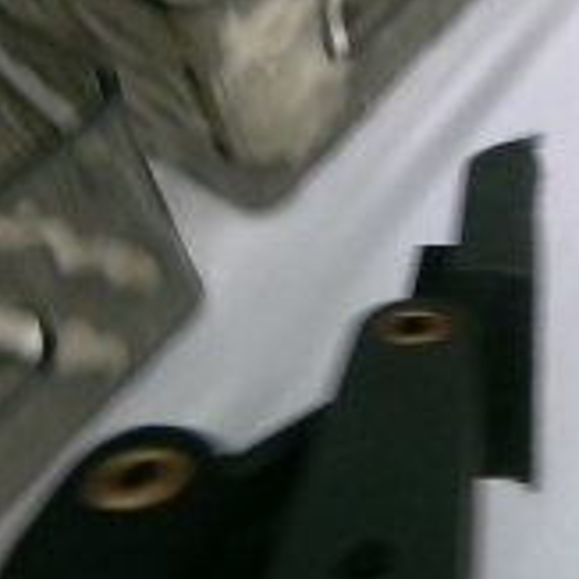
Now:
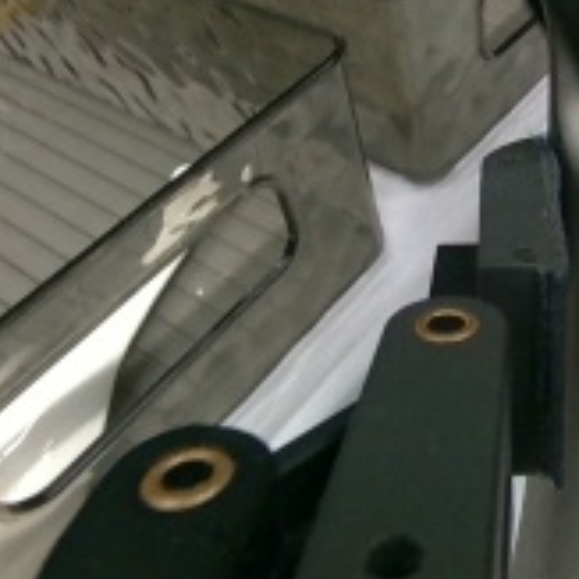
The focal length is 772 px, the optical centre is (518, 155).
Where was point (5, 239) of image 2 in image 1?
out of view
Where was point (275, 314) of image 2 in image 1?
out of view
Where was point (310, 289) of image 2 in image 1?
out of view
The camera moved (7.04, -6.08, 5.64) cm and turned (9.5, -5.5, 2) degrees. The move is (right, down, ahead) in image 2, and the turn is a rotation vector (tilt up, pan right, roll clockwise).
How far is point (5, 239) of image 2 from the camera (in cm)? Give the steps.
Match in image 1: out of view, so can't triangulate
Estimated depth ~ 25.5 cm
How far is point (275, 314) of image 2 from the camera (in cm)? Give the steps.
Match in image 1: out of view, so can't triangulate
Estimated depth ~ 20.4 cm
